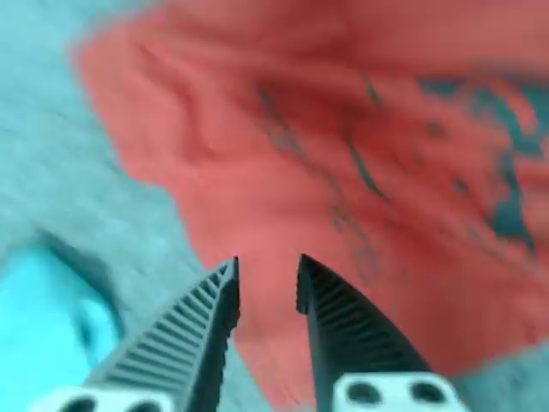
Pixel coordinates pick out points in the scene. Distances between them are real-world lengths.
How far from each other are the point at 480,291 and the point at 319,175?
0.110 meters

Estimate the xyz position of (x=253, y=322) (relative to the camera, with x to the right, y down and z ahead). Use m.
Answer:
(-0.008, 0.068, 0.223)

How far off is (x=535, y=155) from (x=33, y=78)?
0.798ft

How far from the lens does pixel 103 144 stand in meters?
0.199

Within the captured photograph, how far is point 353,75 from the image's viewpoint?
17.9cm

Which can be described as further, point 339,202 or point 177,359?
point 339,202

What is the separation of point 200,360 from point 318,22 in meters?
0.149

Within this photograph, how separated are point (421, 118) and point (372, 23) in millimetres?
48

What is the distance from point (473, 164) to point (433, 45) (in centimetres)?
5.9

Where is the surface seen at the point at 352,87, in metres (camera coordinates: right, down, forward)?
(0.039, -0.053, 0.181)

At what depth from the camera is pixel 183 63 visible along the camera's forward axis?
0.614 feet

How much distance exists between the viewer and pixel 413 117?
18.4 centimetres

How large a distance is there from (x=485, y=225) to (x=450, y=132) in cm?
5.3

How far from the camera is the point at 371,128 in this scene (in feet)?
0.613

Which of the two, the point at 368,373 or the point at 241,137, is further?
the point at 241,137

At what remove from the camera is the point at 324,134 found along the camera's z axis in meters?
0.190

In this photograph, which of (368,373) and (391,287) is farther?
(391,287)

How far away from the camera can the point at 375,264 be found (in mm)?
210

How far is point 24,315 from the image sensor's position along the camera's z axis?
213 mm

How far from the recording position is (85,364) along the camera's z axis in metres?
0.226

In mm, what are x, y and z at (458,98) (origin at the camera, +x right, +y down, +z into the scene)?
(88, -48, 179)
